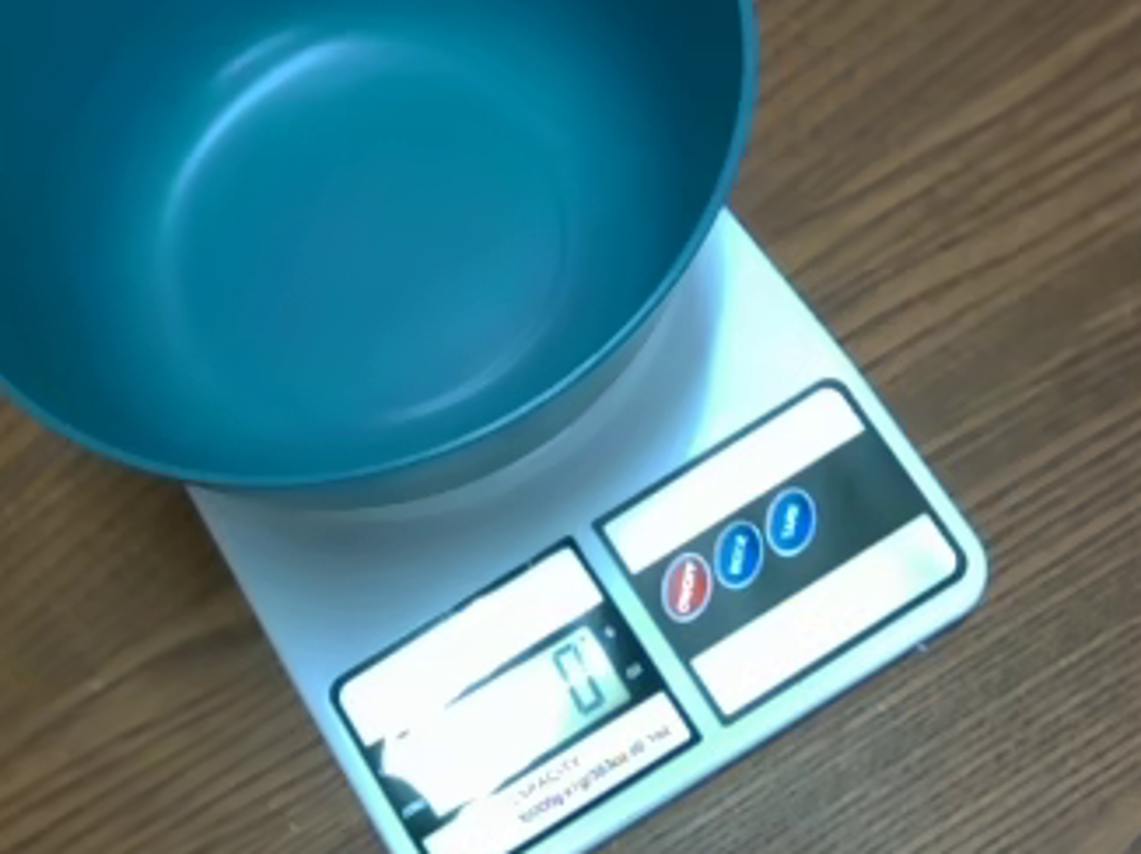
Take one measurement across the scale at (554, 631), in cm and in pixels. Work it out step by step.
Actual size ≈ 15.0 cm
Edge pixels: (316, 716), (875, 403)
Apparent size = √((875 - 316)² + (716 - 403)²) = 641 px
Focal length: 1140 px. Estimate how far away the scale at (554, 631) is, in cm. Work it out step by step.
Distance = focal length × actual size / apparent size = 1140 × 15.0 / 641 = 26.7 cm
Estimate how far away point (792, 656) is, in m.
0.259
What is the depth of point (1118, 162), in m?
0.296
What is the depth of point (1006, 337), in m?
0.288
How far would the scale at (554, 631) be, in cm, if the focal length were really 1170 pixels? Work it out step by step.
Distance = focal length × actual size / apparent size = 1170 × 15.0 / 641 = 27.4 cm
